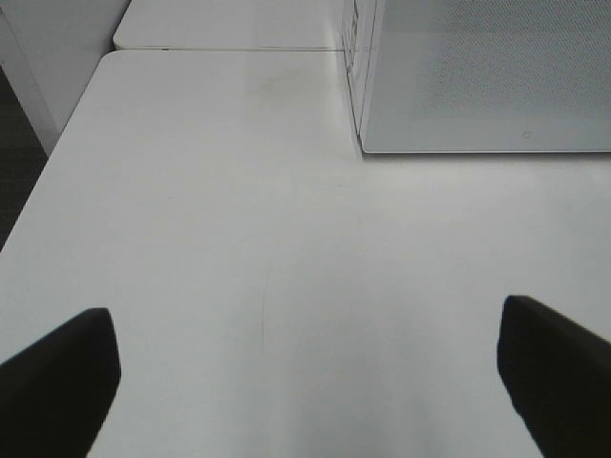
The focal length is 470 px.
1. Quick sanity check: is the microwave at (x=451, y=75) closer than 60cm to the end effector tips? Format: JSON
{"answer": true}
